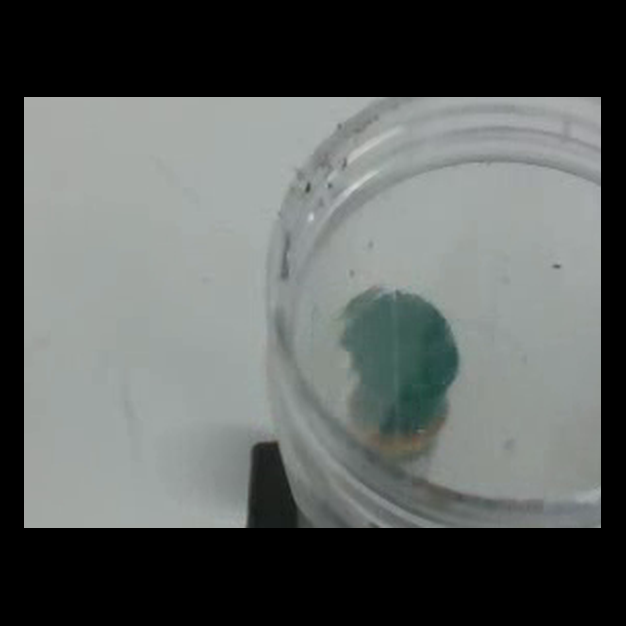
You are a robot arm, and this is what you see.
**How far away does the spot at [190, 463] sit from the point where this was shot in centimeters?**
46.6 cm

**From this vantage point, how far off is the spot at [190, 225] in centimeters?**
54.3 cm

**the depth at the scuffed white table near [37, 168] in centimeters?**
55.6 cm

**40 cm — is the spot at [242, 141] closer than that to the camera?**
No

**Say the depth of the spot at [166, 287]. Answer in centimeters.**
51.9 cm

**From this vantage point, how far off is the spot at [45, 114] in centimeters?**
57.8 cm

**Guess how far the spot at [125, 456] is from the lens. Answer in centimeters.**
46.4 cm

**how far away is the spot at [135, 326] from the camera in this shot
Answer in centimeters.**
50.5 cm

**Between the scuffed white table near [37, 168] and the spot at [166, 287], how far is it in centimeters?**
9.0 cm

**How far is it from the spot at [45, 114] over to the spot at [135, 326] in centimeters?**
13.3 cm

